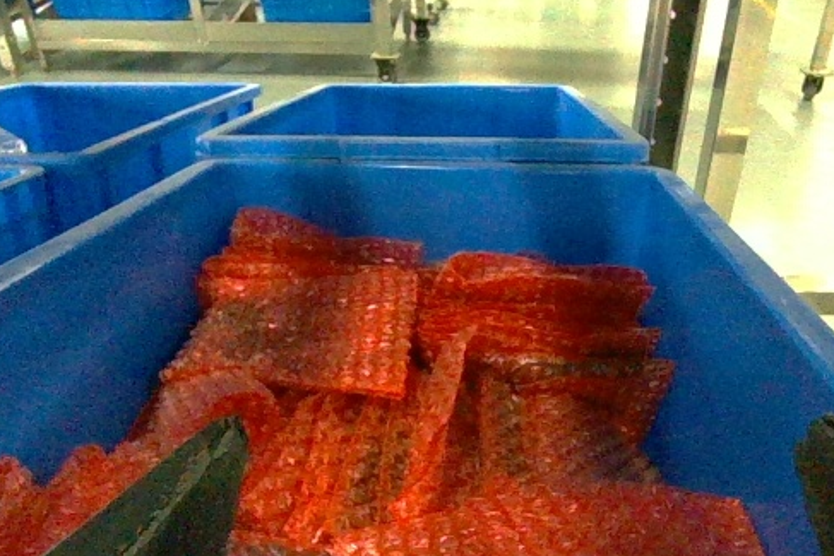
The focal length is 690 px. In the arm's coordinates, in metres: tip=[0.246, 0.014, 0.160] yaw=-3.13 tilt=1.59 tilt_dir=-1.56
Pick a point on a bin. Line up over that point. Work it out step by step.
Bin: pixel (752, 320)
Spot straight below the gripper: below the image
Error right in the image ≈ 0.117 m
Error up in the image ≈ 0.175 m
Image right, in the arm's axes = (cos(yaw), sin(yaw)) = (cos(-3.13), sin(-3.13)) = (-1.000, -0.012)
Image up, in the arm's axes = (-sin(yaw), cos(yaw)) = (0.012, -1.000)
Move = error right · image right + error up · image up = 0.117 · (-1.000, -0.012) + 0.175 · (0.012, -1.000) = (-0.115, -0.176) m
New position = tip + move = (0.246, 0.014) + (-0.115, -0.176) = (0.131, -0.162) m
Length of the move = √((-0.115)² + (-0.176)²) = 0.210 m
Already lined up (within 0.02 m)? 0.210 ≥ 0.02, so no
